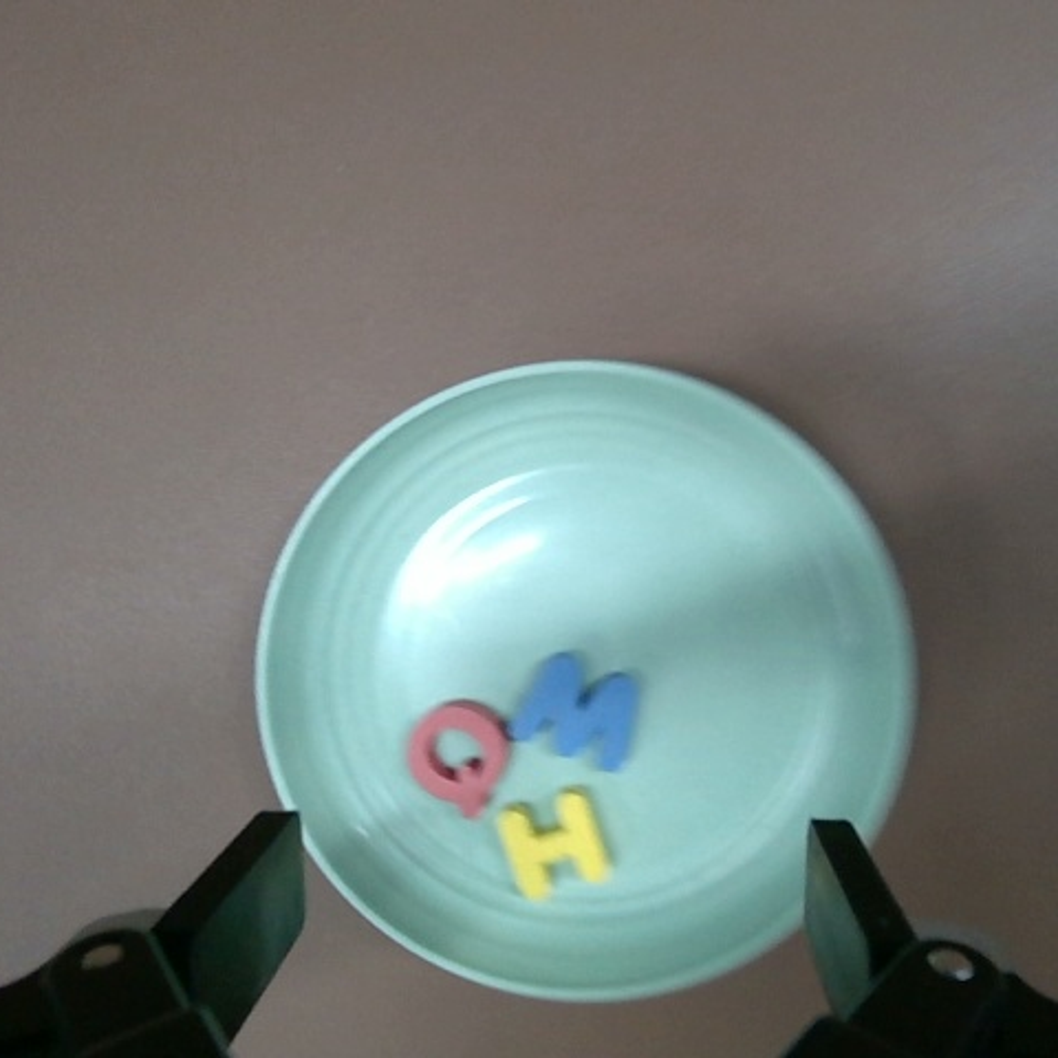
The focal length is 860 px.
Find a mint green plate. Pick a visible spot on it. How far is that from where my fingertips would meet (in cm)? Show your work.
Where the fingertips would meet: pixel (557, 861), depth ≈ 16.4 cm
Mint green plate: pixel (620, 516), depth ≈ 27.5 cm
Ahead = object depth - fingertip depth = 27.5 - 16.4 = 11.1 cm
Right of the fingertips ≈ 1.3 cm
Down from the fingertips ≈ -6.9 cm
Straight-line distance = sqrt(ahead^2 + right^2 + down^2) = sqrt(11.1^2 + 1.3^2 + (-6.9)^2) = 13.1 cm
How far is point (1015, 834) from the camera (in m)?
0.289
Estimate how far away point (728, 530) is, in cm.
27.3
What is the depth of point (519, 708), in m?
0.282
